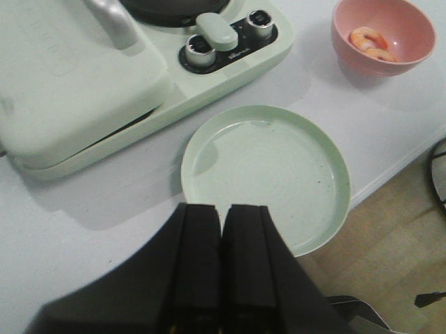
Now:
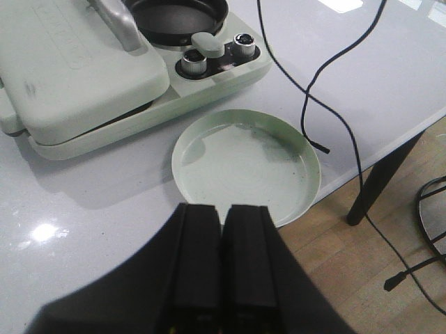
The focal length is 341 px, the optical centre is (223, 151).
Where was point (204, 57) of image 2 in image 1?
[213, 48]
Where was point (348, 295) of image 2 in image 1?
[357, 258]
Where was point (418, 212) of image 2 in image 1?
[430, 172]
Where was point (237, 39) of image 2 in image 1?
[251, 18]
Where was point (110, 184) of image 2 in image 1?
[112, 201]
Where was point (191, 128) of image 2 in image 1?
[200, 131]
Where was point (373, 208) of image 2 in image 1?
hidden
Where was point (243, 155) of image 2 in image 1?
[261, 160]
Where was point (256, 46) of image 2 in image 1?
[273, 26]
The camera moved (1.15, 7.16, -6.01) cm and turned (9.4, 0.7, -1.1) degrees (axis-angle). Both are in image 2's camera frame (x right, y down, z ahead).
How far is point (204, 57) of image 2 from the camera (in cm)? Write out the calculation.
Same point in image 1: (213, 48)
Lens distortion: small
Corrected for the turn = (213, 48) rotated by (-9.4, -0.7, 1.1) degrees = (211, 106)
Disparity in y = 106 - 57 = 49 px
Pixels from centre = 106 - 151 = -45 px
Depth = (focal length * move down - pixels from centre * move ahead) / disparity = (341 * 7.16 - (-45) * (-6.01)) / 49 = (2441.56 - 270.45) / 49 = 2171.11 / 49 = 44.3 cm
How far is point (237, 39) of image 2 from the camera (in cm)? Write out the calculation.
Same point in image 1: (251, 18)
Lens distortion: small
Corrected for the turn = (251, 18) rotated by (-9.4, -0.7, 1.1) degrees = (247, 80)
Disparity in y = 80 - 39 = 41 px
Pixels from centre = 80 - 151 = -71 px
Depth = (focal length * move down - pixels from centre * move ahead) / disparity = (341 * 7.16 - (-71) * (-6.01)) / 41 = (2441.56 - 426.71) / 41 = 2014.85 / 41 = 49.1 cm
